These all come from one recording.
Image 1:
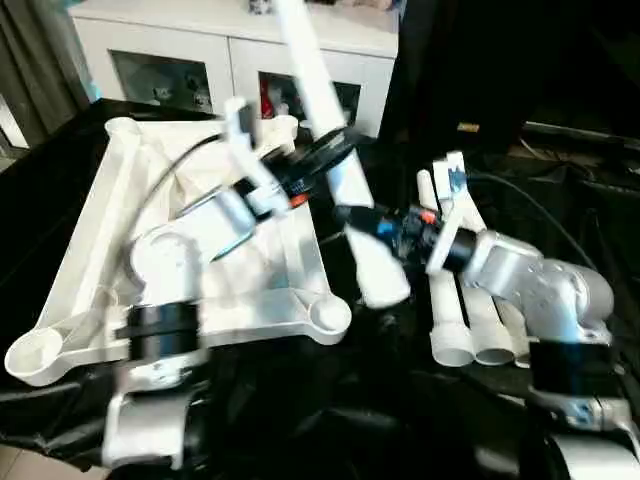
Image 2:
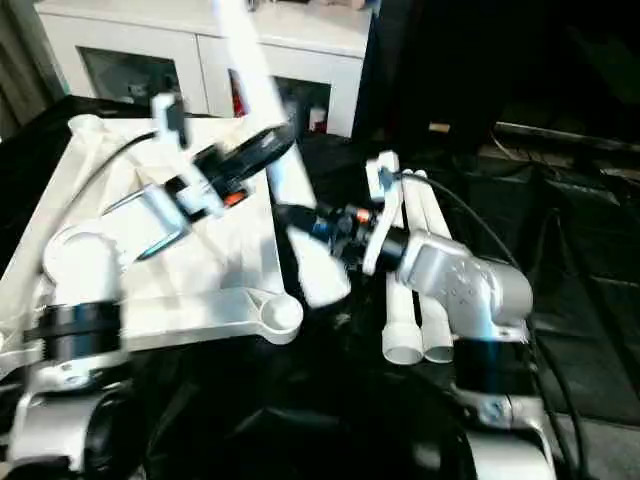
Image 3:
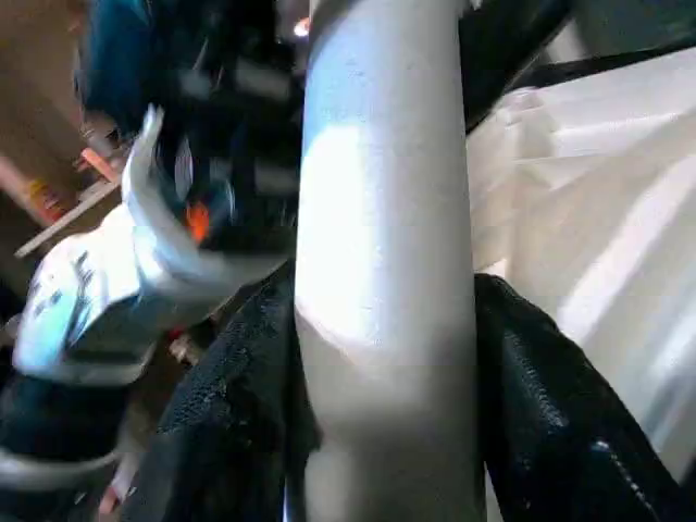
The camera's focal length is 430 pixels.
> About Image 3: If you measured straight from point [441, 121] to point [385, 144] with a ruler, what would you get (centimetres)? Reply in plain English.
roughly 1.4 centimetres
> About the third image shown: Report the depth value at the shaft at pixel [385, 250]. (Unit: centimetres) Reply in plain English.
About 8.1 centimetres from the camera.
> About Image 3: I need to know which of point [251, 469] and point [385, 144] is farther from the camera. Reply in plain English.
It's point [385, 144].
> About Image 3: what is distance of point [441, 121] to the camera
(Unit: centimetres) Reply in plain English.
Roughly 9.1 centimetres.
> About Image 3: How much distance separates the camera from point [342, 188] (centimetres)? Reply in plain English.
Looks like 8.7 centimetres.
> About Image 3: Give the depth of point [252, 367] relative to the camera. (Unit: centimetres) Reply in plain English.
7.1 centimetres or so.
